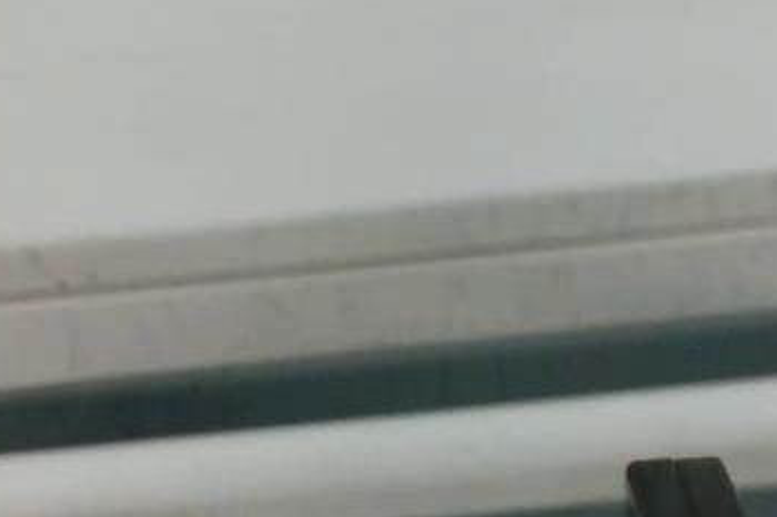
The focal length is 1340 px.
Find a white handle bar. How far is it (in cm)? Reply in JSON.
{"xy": [427, 451], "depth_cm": 25.0}
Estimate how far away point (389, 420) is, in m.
0.256
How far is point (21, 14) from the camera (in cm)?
30.4
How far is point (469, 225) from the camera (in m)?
0.260
